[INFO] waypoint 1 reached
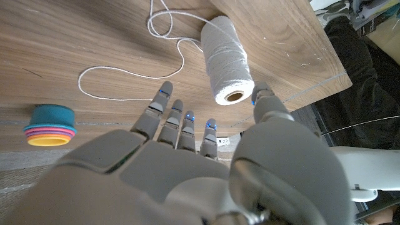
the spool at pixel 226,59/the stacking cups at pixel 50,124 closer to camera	The spool
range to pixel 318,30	0.248 metres
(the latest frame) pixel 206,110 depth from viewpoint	0.465 metres
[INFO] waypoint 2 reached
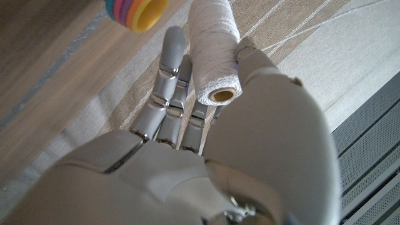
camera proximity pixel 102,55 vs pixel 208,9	Pixel 208,9
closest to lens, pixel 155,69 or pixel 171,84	Pixel 171,84
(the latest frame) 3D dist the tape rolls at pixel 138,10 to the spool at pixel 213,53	0.079 metres
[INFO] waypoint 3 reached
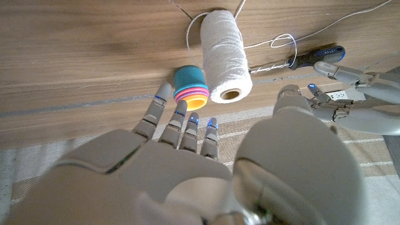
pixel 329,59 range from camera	0.279 metres
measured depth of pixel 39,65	0.187 metres
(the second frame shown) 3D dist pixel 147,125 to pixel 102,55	0.265 metres
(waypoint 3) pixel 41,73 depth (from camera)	0.199 metres
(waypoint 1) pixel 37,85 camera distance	0.220 metres
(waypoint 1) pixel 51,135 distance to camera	0.256 metres
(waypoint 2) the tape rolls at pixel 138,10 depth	0.125 metres
